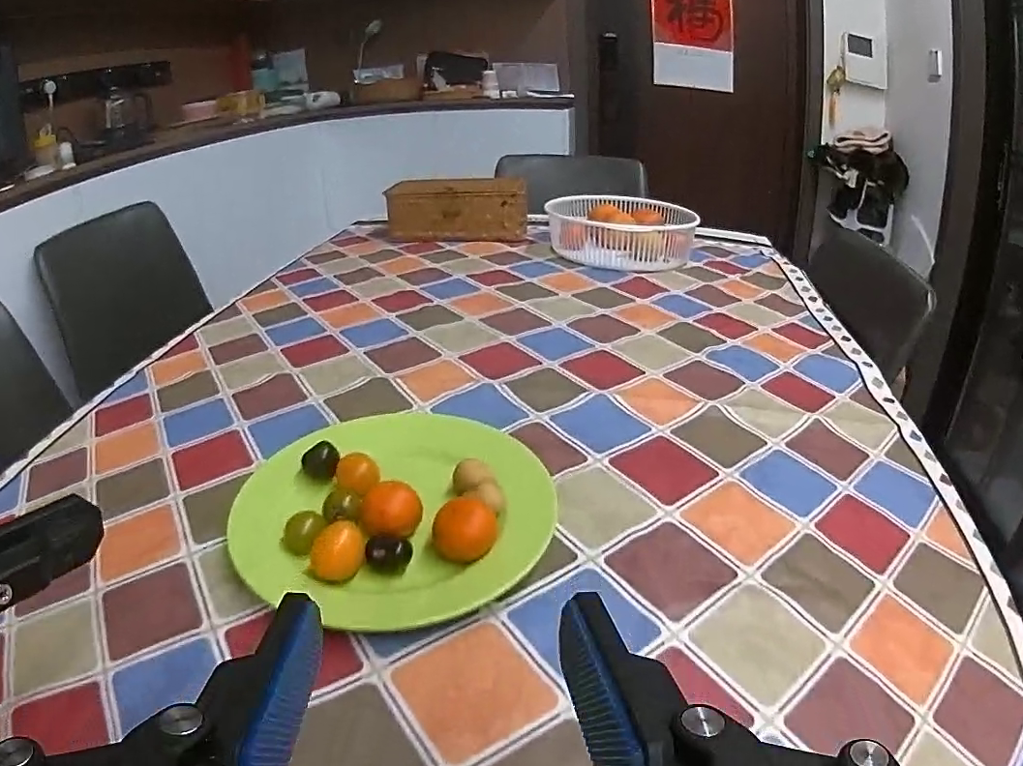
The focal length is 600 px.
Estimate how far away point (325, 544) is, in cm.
33.8
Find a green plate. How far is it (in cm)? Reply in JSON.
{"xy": [418, 449], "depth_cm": 45.2}
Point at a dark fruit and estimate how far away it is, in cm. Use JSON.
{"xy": [321, 457], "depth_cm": 41.8}
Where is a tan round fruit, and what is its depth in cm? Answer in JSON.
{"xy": [471, 471], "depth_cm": 39.6}
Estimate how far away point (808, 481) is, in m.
0.41
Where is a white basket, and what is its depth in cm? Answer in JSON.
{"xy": [638, 249], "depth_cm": 85.3}
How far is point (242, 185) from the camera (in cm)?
151.7
